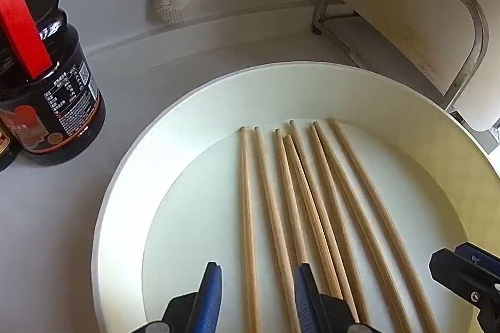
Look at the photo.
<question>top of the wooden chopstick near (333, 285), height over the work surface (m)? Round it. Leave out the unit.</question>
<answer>0.03</answer>
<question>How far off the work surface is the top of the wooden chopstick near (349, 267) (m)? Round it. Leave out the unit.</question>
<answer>0.03</answer>
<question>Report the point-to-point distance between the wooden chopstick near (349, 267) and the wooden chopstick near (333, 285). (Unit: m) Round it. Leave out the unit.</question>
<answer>0.02</answer>
